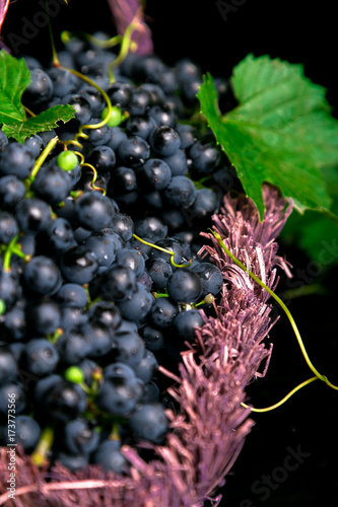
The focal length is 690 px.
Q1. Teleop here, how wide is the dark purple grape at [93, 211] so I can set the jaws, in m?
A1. 0.015 metres

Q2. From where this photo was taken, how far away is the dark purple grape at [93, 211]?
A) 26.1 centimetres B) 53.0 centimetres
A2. A)

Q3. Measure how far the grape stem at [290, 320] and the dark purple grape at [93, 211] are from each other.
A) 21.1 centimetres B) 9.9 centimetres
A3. B)

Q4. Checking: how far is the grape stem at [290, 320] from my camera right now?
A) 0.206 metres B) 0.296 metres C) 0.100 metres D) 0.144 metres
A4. B)

